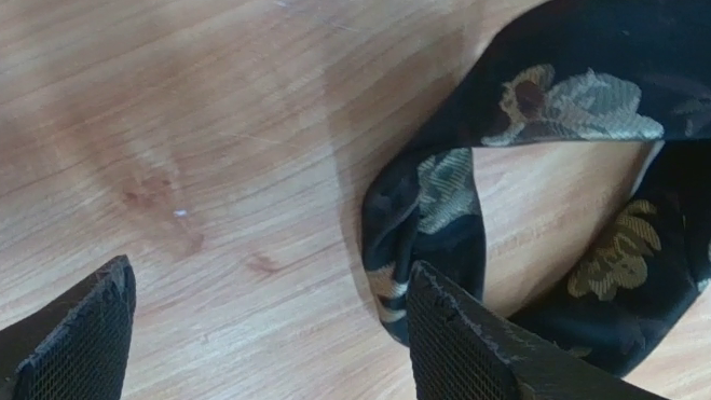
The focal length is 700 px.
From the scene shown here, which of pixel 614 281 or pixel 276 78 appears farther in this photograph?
pixel 614 281

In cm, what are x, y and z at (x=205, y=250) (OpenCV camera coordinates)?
(-3.7, 1.2, 16.6)

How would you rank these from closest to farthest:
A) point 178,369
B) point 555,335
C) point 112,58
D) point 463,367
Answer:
1. point 463,367
2. point 112,58
3. point 178,369
4. point 555,335

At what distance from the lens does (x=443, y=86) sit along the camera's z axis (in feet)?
0.549

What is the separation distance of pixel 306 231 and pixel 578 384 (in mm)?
96

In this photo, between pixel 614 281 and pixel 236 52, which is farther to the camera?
pixel 614 281

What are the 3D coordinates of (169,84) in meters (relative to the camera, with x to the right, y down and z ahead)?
(-0.039, -0.024, 0.143)

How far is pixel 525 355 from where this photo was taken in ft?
0.322

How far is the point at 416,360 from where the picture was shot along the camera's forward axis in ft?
0.455

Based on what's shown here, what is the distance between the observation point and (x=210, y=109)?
0.489 ft

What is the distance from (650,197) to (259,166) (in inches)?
4.16

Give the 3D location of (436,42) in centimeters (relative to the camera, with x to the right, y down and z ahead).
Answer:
(1.8, -3.6, 16.1)

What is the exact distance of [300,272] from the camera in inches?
7.10

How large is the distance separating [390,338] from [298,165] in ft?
0.216

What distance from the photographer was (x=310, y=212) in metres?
0.172

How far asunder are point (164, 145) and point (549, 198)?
0.349ft

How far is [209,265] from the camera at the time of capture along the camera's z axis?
169 mm

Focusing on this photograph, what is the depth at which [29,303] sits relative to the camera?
0.514ft

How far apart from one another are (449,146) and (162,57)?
6.3 cm

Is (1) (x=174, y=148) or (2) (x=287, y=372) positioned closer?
(1) (x=174, y=148)

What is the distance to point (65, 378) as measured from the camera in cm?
9.4

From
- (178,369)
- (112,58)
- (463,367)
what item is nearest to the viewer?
(463,367)
